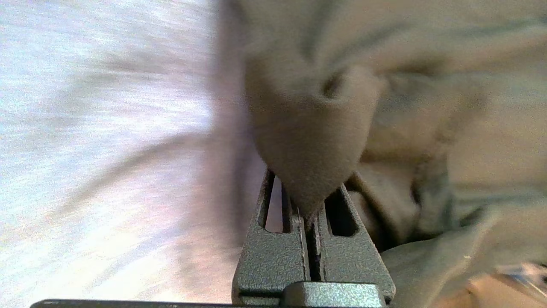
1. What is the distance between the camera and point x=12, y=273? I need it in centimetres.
Measured from the camera, point x=12, y=273 is 11 centimetres away.
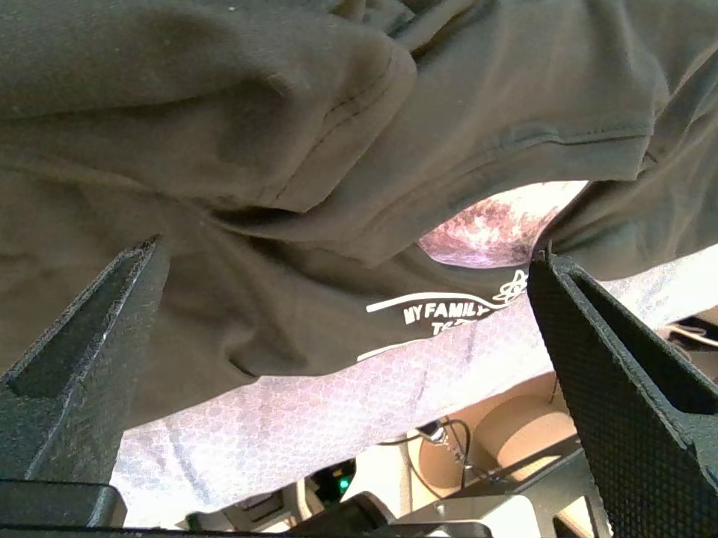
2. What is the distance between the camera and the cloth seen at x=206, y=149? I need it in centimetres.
Measured from the camera, the cloth seen at x=206, y=149 is 11 centimetres away.
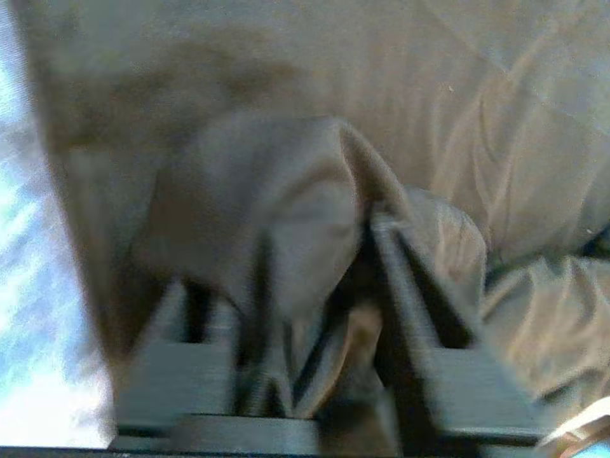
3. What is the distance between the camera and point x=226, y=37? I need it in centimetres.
Measured from the camera, point x=226, y=37 is 13 centimetres away.
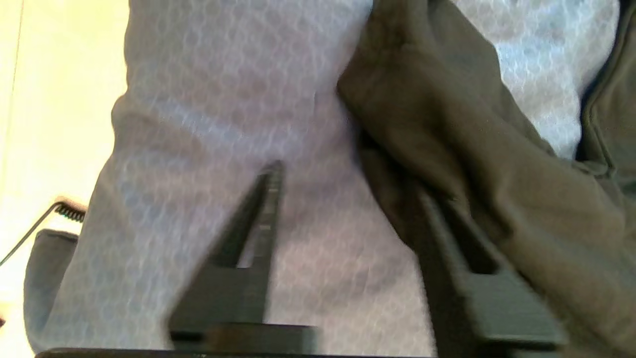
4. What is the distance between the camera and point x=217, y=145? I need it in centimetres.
Measured from the camera, point x=217, y=145 is 13 centimetres away.
